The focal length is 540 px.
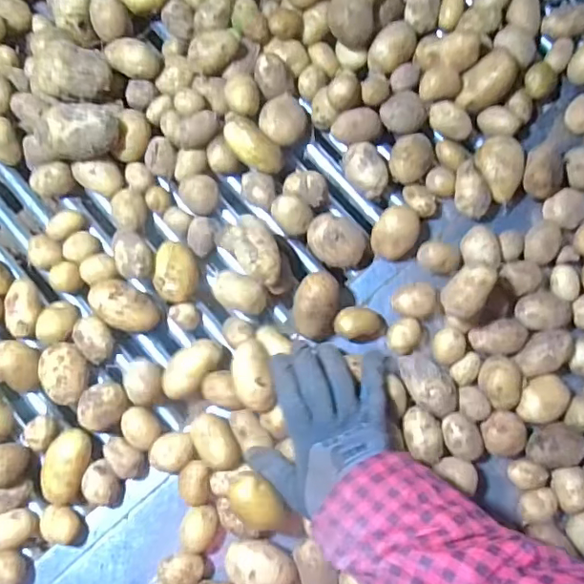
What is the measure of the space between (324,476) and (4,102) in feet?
1.703

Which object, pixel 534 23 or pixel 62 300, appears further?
pixel 534 23

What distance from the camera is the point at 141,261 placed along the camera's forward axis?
530 millimetres

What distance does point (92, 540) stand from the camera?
1.730ft

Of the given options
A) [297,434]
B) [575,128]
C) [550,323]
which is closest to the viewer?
[297,434]

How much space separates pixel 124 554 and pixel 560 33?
74.2 centimetres

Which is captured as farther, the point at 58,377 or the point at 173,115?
the point at 173,115

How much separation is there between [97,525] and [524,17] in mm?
733

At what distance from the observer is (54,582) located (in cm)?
51.7

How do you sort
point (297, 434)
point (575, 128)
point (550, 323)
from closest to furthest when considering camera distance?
point (297, 434)
point (550, 323)
point (575, 128)

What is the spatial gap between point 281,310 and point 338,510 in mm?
217

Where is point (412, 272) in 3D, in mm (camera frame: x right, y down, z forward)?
(131, -21, 584)

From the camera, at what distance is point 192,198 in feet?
1.884

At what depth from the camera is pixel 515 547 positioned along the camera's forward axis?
15.49 inches

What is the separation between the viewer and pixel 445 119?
0.598 m

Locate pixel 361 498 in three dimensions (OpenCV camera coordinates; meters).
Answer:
(0.057, 0.169, 0.439)

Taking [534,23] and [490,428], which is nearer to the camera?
[490,428]

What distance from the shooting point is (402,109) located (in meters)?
0.579

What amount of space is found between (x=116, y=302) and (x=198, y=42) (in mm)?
294

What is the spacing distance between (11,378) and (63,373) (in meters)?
0.054

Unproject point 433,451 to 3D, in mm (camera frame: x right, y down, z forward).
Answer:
(139, 157, 529)

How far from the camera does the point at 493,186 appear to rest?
1.899 ft

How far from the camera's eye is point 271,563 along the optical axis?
494mm
